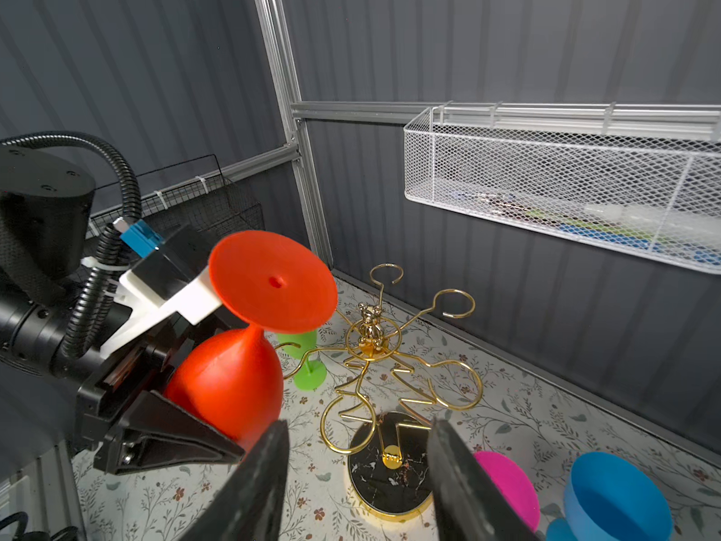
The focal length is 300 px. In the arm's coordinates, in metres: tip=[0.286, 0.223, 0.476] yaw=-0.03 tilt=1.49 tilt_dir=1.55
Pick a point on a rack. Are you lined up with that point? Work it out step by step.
Rack: at (662, 183)
Where the gripper would land if it went straight down: below the image
Error right in the image ≈ 0.304 m
Error up in the image ≈ 0.241 m
Image right, in the arm's axes = (cos(yaw), sin(yaw)) = (cos(-0.03), sin(-0.03)) = (1.000, -0.030)
Image up, in the arm's axes = (-sin(yaw), cos(yaw)) = (0.030, 1.000)
Move = error right × image right + error up × image up = 0.304 × (1.000, -0.030) + 0.241 × (0.030, 1.000) = (0.311, 0.232) m
Goal = tip + move = (0.286, 0.223) + (0.311, 0.232) = (0.597, 0.455) m
Distance to move = √(0.311² + 0.232²) = 0.388 m
Lined up (within 0.02 m)? 0.388 ≥ 0.02, so no
